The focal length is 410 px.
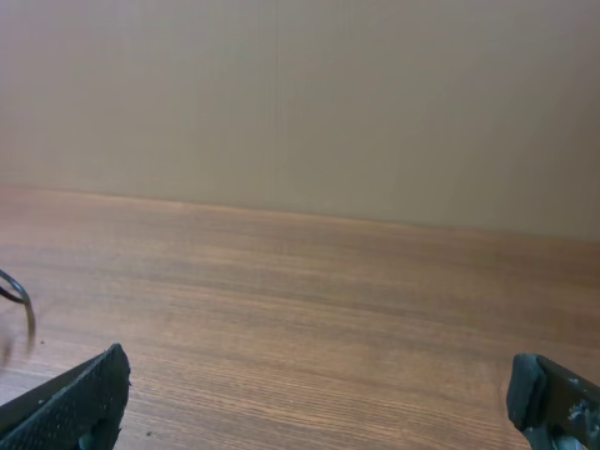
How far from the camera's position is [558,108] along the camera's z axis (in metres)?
0.498

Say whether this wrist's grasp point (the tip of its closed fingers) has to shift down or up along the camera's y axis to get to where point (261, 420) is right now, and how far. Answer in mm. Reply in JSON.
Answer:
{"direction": "down", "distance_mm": 111}

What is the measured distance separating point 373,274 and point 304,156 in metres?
0.224

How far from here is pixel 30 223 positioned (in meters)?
0.623

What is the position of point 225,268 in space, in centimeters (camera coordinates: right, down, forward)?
(-9.0, 5.3, 50.2)

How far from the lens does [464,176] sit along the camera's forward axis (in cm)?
56.4

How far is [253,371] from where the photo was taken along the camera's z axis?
1.141 feet

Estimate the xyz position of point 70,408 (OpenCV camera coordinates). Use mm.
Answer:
(-42, 33, 76)

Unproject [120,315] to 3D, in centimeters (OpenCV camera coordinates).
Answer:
(-18.1, 9.2, 42.1)

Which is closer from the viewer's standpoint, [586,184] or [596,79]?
[596,79]

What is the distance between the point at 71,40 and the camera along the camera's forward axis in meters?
0.633

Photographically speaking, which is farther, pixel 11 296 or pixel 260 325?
pixel 11 296

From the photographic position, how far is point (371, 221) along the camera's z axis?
0.618m

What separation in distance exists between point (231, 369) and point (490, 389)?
0.712 feet

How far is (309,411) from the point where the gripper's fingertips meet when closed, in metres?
0.240

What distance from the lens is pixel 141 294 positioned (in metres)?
0.455

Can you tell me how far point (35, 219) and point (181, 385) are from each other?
0.451 meters

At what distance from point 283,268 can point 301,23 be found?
1.068 ft

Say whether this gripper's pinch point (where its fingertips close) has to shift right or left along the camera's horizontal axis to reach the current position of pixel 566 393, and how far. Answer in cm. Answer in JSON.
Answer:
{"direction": "right", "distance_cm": 4.5}

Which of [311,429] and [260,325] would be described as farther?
[260,325]

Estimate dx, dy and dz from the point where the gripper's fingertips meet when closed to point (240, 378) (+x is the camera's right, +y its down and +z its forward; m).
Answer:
(-0.055, 0.094, 0.248)

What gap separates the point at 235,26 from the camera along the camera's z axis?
1.848ft

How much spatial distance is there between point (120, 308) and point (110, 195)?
35.2cm

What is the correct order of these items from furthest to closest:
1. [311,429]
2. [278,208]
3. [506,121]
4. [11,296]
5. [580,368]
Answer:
[278,208], [506,121], [11,296], [580,368], [311,429]

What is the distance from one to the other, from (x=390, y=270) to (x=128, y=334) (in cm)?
29.4

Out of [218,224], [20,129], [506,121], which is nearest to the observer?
[506,121]

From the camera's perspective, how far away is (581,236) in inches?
21.81
